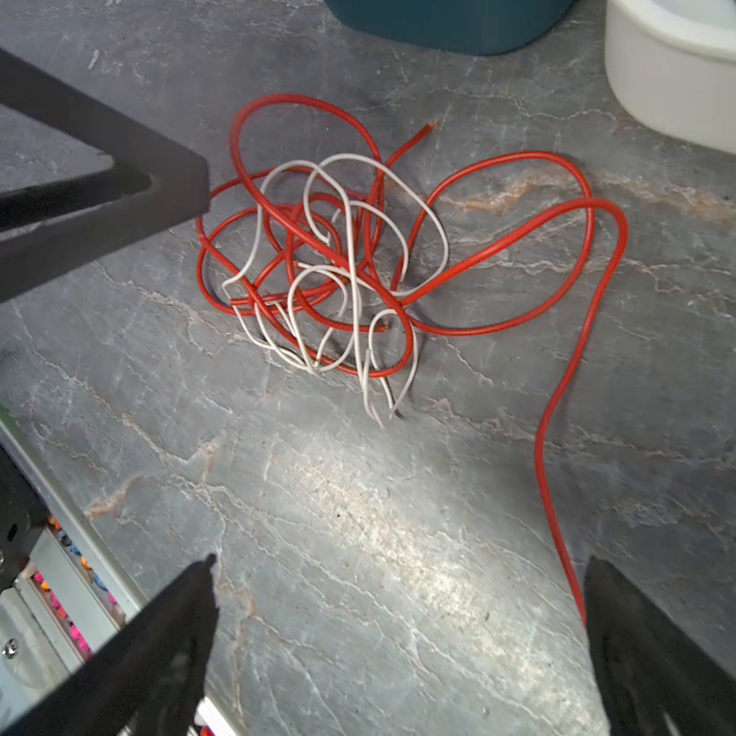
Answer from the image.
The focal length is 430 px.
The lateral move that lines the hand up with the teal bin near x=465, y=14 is 0.03 m right.
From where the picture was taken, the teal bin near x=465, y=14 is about 0.18 m away.
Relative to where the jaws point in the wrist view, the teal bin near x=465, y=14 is 0.12 m up.
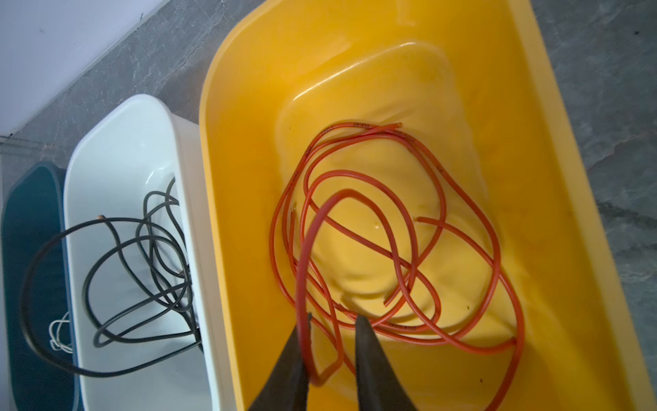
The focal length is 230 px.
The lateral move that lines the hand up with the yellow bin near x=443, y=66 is 0.07 m right.
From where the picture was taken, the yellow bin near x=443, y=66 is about 0.14 m away.
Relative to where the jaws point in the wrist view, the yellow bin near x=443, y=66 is 0.09 m up.
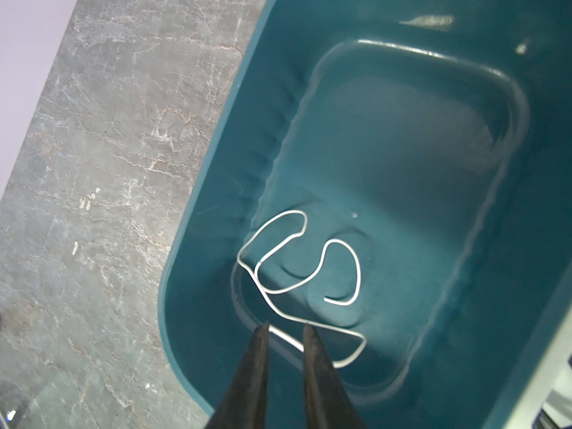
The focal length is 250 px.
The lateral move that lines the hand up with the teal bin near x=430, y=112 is 0.09 m right.
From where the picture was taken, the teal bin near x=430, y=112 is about 0.16 m away.
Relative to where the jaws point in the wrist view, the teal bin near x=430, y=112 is 0.06 m up.
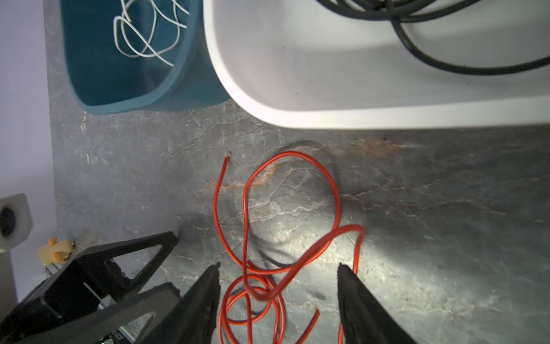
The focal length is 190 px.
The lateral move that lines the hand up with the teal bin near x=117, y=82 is 0.15 m left.
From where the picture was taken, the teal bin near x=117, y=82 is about 0.18 m away.
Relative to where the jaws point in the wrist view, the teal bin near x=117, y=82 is 0.07 m up.
